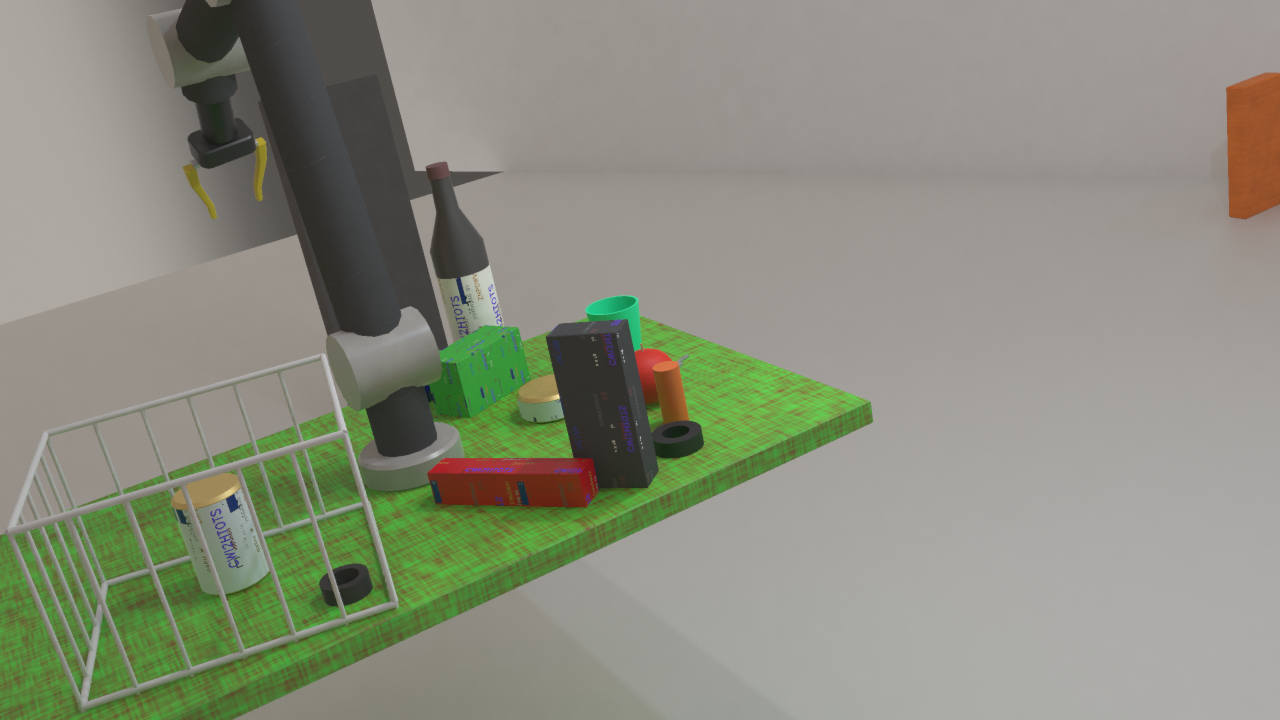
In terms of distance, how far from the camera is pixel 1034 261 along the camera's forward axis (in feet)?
11.91

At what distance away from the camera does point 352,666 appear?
230.3 cm

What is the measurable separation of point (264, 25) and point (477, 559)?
61.8 centimetres

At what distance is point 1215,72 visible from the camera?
12.860 feet

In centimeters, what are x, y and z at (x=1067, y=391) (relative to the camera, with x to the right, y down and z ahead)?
(95.8, 7.1, 279.9)

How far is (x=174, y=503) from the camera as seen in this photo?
1.27 meters

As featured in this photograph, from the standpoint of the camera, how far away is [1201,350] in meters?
2.86

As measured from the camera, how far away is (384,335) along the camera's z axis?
142.2 cm

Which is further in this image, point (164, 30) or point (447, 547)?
point (164, 30)

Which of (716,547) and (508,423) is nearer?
(508,423)

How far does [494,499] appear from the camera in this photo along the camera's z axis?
1372 millimetres

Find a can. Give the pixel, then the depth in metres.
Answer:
(221, 534), 1.273 metres

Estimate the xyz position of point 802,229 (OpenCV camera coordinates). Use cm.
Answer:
(57.1, -45.9, 439.0)

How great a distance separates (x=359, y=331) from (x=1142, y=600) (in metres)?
1.36

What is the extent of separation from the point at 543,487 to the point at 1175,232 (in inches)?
113.21

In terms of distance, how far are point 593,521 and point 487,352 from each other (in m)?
0.42

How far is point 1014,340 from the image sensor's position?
122.92 inches

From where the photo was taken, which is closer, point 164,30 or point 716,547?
point 164,30
